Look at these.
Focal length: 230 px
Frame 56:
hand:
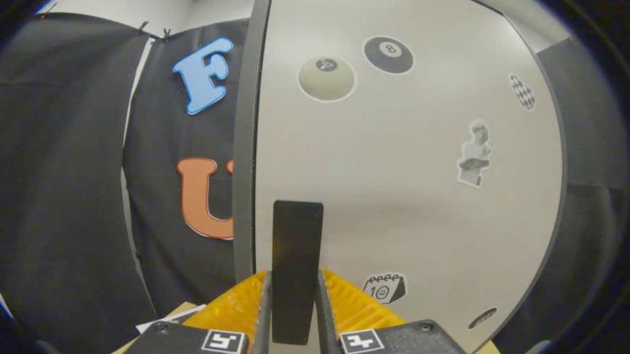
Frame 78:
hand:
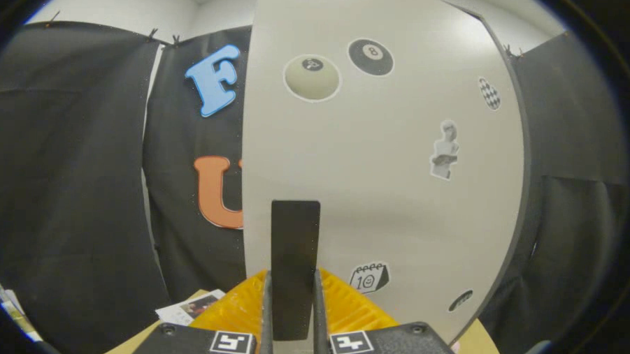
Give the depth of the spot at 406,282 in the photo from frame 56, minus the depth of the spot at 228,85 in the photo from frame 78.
-70.8cm.

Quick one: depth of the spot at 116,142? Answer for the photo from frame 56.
74.4cm.

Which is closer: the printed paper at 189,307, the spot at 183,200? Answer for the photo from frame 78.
The printed paper at 189,307.

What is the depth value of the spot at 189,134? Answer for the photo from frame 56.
84.0cm.

